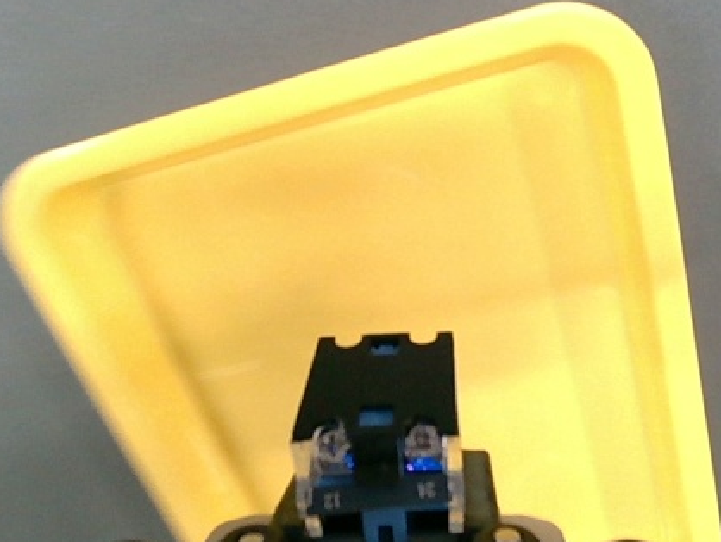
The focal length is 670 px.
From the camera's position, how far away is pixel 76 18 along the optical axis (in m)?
0.275

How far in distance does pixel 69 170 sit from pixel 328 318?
125 mm

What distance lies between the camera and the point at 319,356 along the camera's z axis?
14.7cm

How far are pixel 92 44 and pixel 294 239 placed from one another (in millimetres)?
113

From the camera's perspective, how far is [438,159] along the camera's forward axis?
0.280 m

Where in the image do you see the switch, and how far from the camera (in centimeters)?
(378, 454), 11.8 centimeters

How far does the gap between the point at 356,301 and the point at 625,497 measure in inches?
7.18

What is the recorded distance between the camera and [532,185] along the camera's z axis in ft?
0.919

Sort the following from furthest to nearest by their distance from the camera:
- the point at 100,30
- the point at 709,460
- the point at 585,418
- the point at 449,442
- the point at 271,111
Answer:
1. the point at 585,418
2. the point at 709,460
3. the point at 100,30
4. the point at 271,111
5. the point at 449,442

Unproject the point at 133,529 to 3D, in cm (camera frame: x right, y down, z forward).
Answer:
(-12.8, 14.7, 39.3)

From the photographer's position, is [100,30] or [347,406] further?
[100,30]

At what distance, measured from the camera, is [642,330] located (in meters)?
0.294

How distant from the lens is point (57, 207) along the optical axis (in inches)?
11.27

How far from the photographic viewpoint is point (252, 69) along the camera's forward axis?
275 millimetres

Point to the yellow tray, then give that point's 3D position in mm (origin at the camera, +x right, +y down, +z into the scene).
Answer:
(578,226), at (96, -19, 285)

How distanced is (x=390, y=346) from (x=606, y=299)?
0.183m

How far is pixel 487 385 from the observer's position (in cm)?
32.5

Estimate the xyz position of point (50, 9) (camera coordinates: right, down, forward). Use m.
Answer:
(-0.122, -0.104, 0.275)

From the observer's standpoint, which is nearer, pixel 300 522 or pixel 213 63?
pixel 300 522
